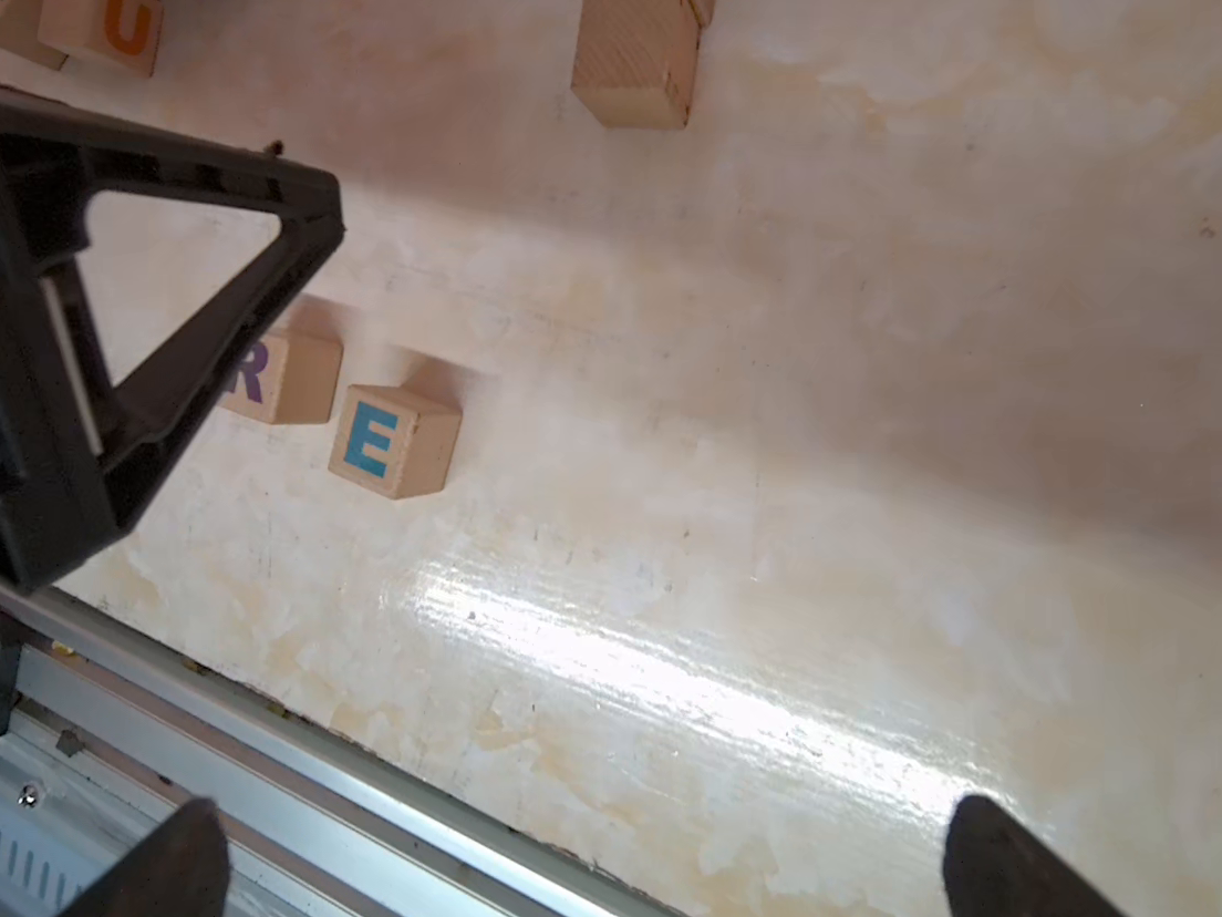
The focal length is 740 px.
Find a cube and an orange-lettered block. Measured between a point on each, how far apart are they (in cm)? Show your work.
Cube: pixel (392, 450), depth ≈ 24.3 cm
Orange-lettered block: pixel (97, 11), depth ≈ 29.2 cm
Difference in the image plane ≈ 20.4 cm
Depth difference = 29.2 - 24.3 = 4.9 cm
Total distance = sqrt(difference in the image plane^2 + depth difference^2) = sqrt(20.4^2 + 4.9^2) = 21.0 cm
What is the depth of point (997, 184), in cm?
20.8
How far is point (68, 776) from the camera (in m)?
0.332
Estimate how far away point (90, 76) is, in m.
0.330
